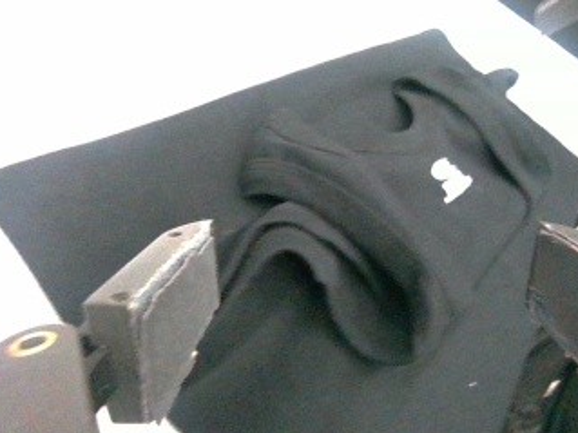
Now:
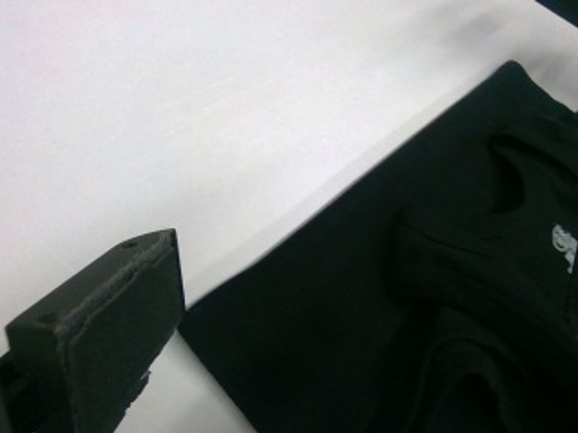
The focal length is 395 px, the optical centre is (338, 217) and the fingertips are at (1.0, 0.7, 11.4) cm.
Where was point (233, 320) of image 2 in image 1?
[45, 191]
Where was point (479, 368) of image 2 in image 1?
[301, 248]
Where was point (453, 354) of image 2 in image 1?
[277, 234]
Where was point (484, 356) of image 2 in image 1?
[316, 244]
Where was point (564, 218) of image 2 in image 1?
[452, 153]
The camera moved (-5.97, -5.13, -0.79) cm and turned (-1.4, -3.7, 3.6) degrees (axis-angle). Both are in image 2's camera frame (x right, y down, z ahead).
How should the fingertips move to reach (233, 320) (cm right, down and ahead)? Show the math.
Match in image 1: (45, 191)
Lens distortion: small
Without the rotation = (45, 191) rotated by (1.4, 3.7, -3.6) degrees = (81, 200)
Parallax in x = 81 - 233 = -152 px
Pixels from centre = 81 - 338 = -257 px
Depth = (focal length * move right - pixels from centre * move ahead) / parallax = (395 * (-5.97) - (-257) * (-0.79)) / (-152) = (-2358.15 - 203.03) / (-152) = -2561.18 / (-152) = 16.8 cm
Right of the camera = (x - centre x) * depth / focal length = (233 - 338) * 16.8 / 395 = -4.5 cm
Down from the camera = (y - centre y) * depth / focal length = (320 - 217) * 16.8 / 395 = 4.4 cm
Offset = (right, down, depth) - fingertips = (-4.5, 4.4, 16.8) - (1.0, 0.7, 11.4) = (-5.5, 3.7, 5.4) cm
Would the fingertips close on that exact spot? no
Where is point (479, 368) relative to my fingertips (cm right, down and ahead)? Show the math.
Match in image 1: (301, 248)
Lens distortion: small
Without the rotation = (301, 248) rotated by (1.4, 3.7, -3.6) degrees = (328, 240)
Parallax in x = 328 - 479 = -151 px
Pixels from centre = 328 - 338 = -10 px
Depth = (focal length * move right - pixels from centre * move ahead) / parallax = (395 * (-5.97) - (-10) * (-0.79)) / (-151) = (-2358.15 - 7.9) / (-151) = -2366.05 / (-151) = 15.7 cm
Right of the camera = (x - centre x) * depth / focal length = (479 - 338) * 15.7 / 395 = 5.6 cm
Down from the camera = (y - centre y) * depth / focal length = (368 - 217) * 15.7 / 395 = 6.0 cm
Offset = (right, down, depth) - fingertips = (5.6, 6.0, 15.7) - (1.0, 0.7, 11.4) = (4.6, 5.3, 4.3) cm
Would the fingertips close on that exact spot? no
